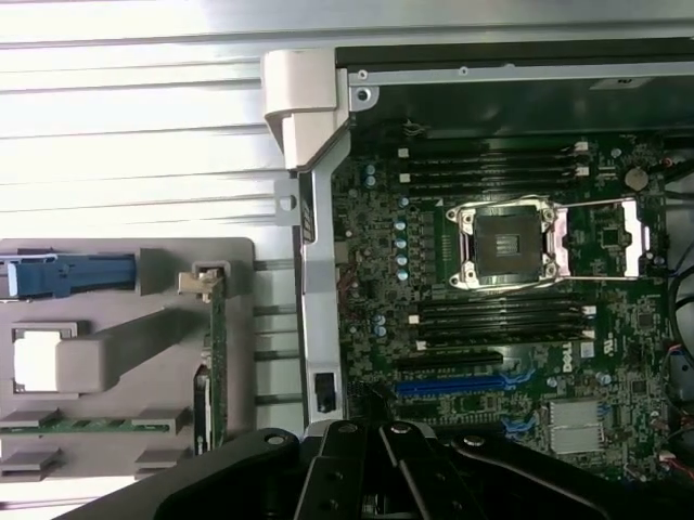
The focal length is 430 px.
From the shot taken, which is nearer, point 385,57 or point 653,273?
point 385,57

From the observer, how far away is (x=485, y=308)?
36.1 cm

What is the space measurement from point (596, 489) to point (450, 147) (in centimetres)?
31.0

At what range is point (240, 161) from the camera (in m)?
0.371

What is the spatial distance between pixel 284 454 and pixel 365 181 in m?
0.279

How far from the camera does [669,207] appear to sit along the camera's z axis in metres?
0.375

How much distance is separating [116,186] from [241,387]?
20.6 centimetres

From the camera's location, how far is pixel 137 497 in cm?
7.7

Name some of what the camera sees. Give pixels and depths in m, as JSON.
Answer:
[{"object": "socket", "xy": [510, 244], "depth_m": 0.360}, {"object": "card", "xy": [217, 358], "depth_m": 0.307}, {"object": "motherboard", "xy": [488, 325], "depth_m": 0.362}]

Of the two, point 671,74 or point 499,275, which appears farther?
point 499,275

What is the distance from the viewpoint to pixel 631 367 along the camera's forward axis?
369 mm

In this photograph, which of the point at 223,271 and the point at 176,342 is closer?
the point at 223,271

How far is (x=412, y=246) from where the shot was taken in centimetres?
35.9

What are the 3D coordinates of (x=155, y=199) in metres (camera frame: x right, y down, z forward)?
(-0.166, -0.057, 0.371)

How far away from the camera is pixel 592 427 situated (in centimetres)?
36.4

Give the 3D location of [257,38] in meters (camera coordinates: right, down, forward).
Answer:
(-0.077, -0.197, 0.368)

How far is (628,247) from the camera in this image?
31.5cm

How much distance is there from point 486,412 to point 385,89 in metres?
0.282
